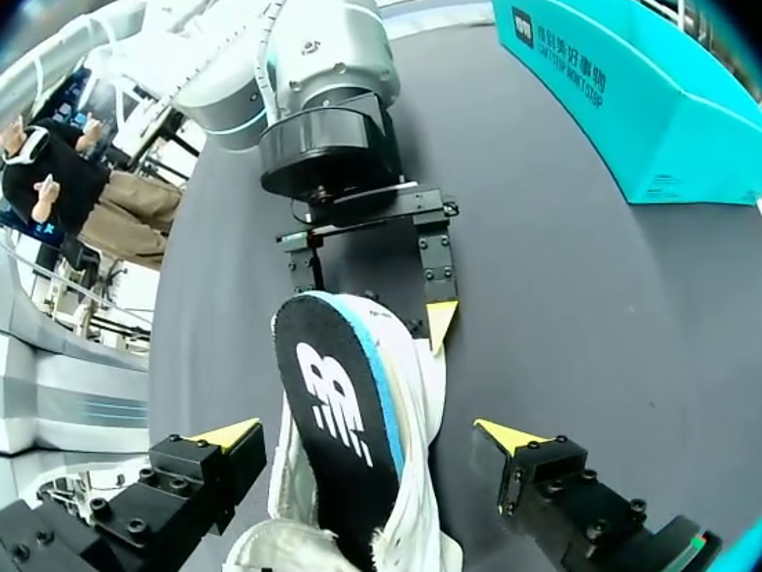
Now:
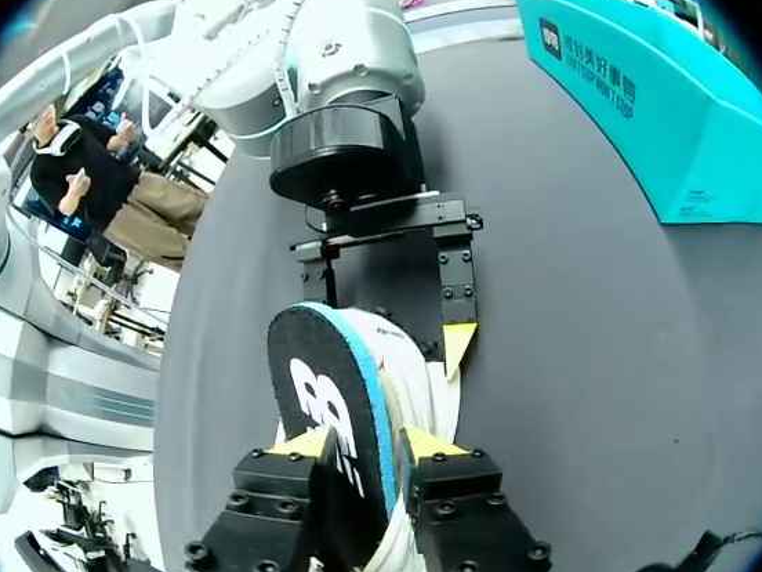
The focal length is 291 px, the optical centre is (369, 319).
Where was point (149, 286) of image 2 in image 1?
[124, 286]
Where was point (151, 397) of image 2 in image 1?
[139, 397]
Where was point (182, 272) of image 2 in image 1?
[163, 270]
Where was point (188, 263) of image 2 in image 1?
[168, 260]
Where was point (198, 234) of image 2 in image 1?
[175, 230]
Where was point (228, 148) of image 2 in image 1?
[198, 141]
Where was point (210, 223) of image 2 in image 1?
[187, 218]
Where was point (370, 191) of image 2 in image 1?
[353, 184]
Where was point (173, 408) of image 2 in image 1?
[166, 406]
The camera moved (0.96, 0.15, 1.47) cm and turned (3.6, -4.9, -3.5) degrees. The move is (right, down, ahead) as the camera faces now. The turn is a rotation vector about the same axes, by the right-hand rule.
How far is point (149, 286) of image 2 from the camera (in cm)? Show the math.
Match in image 1: (124, 286)
Lens distortion: too large to triangulate
Depth ≈ 239.5 cm
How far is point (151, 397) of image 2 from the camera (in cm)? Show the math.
Match in image 1: (139, 397)
Lens distortion: too large to triangulate
Depth ≈ 56.5 cm
